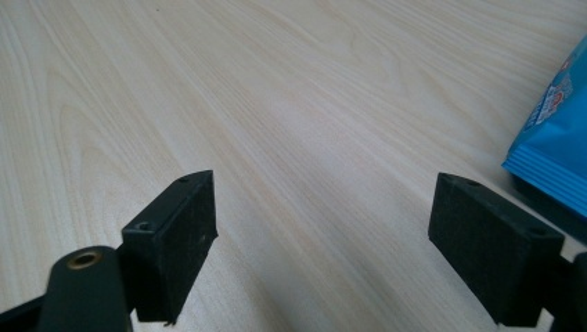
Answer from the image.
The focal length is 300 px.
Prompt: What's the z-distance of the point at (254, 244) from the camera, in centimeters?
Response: Estimated at 13.3 centimeters.

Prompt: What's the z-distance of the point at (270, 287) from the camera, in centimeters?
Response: Estimated at 12.3 centimeters.

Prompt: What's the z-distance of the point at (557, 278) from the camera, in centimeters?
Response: Estimated at 6.1 centimeters.

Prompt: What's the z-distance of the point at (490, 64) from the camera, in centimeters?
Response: Estimated at 18.8 centimeters.

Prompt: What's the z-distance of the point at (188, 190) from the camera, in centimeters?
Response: Estimated at 8.1 centimeters.

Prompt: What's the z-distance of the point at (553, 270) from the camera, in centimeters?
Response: Estimated at 6.2 centimeters.

